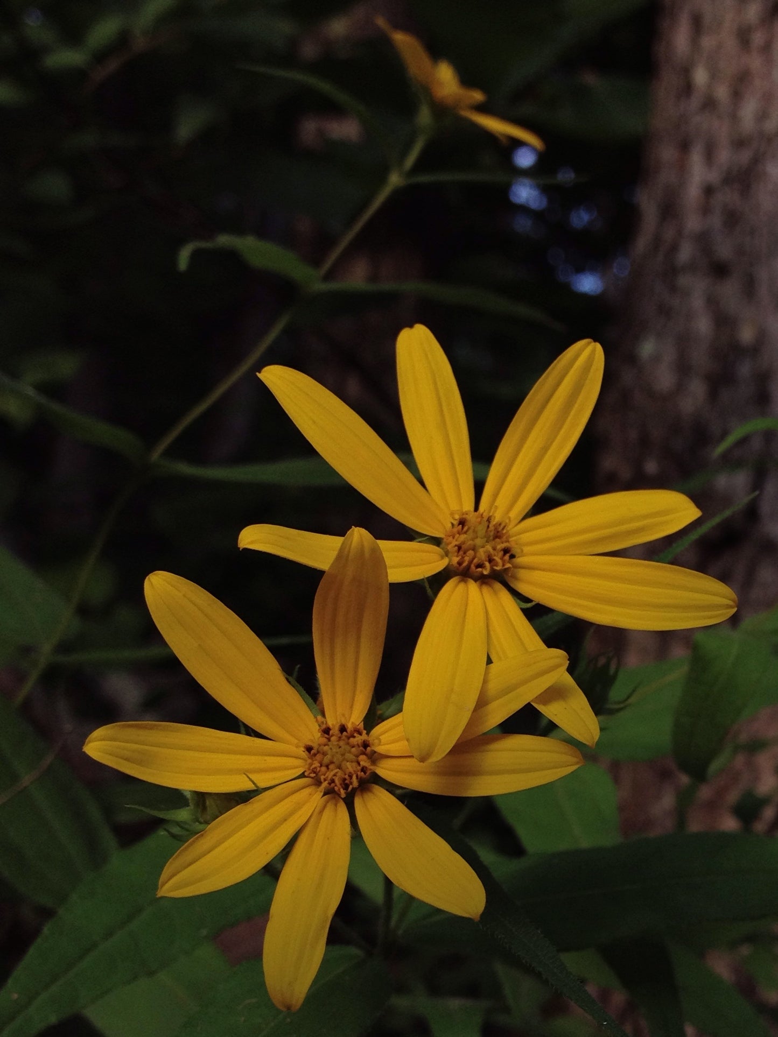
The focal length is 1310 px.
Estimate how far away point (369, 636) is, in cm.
16.8
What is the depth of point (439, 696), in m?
0.157
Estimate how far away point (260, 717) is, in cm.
17.2
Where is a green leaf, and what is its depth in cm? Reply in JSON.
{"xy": [442, 296], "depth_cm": 24.8}
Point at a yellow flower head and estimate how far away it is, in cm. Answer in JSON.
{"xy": [321, 761], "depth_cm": 16.9}
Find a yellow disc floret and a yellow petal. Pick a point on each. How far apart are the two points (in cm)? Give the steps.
Yellow disc floret: pixel (478, 545), depth ≈ 18.7 cm
Yellow petal: pixel (623, 592), depth ≈ 17.7 cm
Offset across the image ≈ 2.0 cm
Depth offset = 18.7 - 17.7 = 1.0 cm
Distance = sqrt(offset across the image^2 + depth offset^2) = sqrt(2.0^2 + 1.0^2) = 2.2 cm
